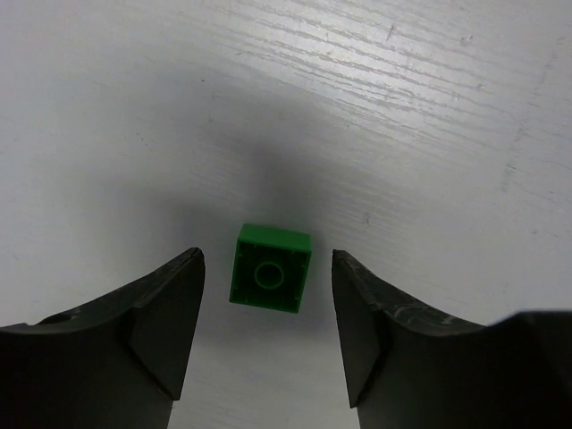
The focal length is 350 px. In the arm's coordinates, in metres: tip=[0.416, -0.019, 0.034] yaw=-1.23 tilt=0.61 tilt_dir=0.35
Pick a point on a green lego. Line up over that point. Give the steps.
Green lego: pixel (273, 255)
Spot straight below the gripper: (266, 256)
Error right in the image ≈ 0.002 m
Error up in the image ≈ 0.000 m
Image right, in the arm's axes = (cos(yaw), sin(yaw)) = (cos(-1.23), sin(-1.23)) = (0.334, -0.942)
Image up, in the arm's axes = (-sin(yaw), cos(yaw)) = (0.942, 0.334)
Move = error right * image right + error up * image up = 0.002 * (0.334, -0.942) + 0.000 * (0.942, 0.334) = (0.001, -0.002) m
New position = tip + move = (0.416, -0.019) + (0.001, -0.002) = (0.417, -0.021) m
Distance to move = sqrt(0.001^2 + (-0.002)^2) = 0.002 m
Lined up to begin with (within 0.02 m)? 0.002 < 0.02, so yes
